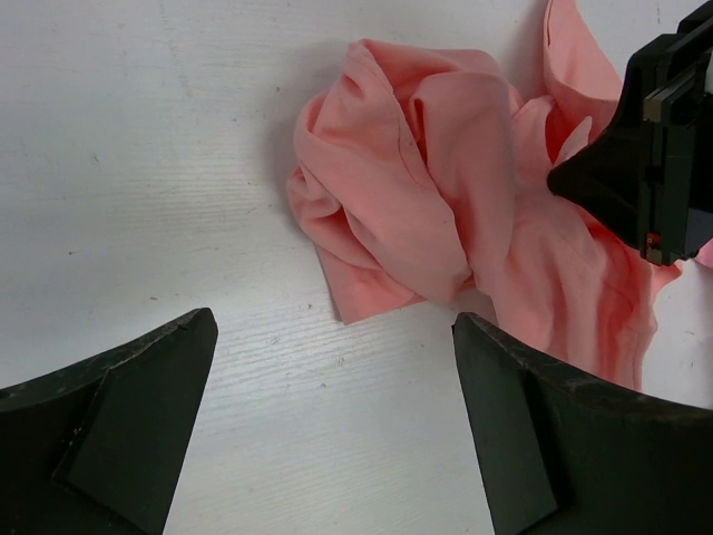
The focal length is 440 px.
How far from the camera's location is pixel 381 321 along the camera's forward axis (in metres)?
0.310

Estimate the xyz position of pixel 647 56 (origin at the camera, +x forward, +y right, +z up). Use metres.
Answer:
(0.166, 0.115, 0.083)

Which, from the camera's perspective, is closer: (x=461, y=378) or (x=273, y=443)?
(x=461, y=378)

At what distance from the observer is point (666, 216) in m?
0.190

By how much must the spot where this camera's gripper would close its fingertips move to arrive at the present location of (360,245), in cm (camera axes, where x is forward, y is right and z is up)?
(11.4, 1.3, 3.2)

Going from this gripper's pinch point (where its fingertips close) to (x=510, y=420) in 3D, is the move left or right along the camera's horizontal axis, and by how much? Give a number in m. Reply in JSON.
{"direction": "right", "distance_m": 0.042}

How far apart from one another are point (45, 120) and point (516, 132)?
27.8 centimetres

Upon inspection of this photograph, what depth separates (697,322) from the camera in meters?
0.478

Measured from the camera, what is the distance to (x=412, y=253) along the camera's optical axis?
25.4 cm

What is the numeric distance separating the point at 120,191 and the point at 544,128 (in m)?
0.269

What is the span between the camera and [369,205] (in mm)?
234

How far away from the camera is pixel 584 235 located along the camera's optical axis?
11.06 inches

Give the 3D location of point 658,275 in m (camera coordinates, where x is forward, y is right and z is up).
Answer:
(0.304, 0.218, -0.003)

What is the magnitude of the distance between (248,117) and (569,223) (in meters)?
0.212

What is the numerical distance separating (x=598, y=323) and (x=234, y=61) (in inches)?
12.01

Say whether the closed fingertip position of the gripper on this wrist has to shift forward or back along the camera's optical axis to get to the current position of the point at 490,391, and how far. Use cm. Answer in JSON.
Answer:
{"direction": "back", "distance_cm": 3.8}

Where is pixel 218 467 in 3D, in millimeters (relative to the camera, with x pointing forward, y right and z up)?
(269, -80, -121)

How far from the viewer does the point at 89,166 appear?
0.756 ft

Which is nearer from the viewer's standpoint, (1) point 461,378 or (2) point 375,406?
(1) point 461,378

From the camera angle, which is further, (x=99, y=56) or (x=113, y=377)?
(x=99, y=56)

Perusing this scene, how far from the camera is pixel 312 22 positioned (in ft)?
0.904

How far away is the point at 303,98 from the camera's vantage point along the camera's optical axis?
276 mm

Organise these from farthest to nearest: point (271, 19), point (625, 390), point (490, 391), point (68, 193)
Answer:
point (271, 19) → point (68, 193) → point (490, 391) → point (625, 390)

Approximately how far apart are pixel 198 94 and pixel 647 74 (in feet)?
0.723

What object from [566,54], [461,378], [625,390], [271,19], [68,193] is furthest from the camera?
[566,54]

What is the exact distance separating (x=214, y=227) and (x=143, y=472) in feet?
0.581

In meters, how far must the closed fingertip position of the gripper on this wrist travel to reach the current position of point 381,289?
0.140
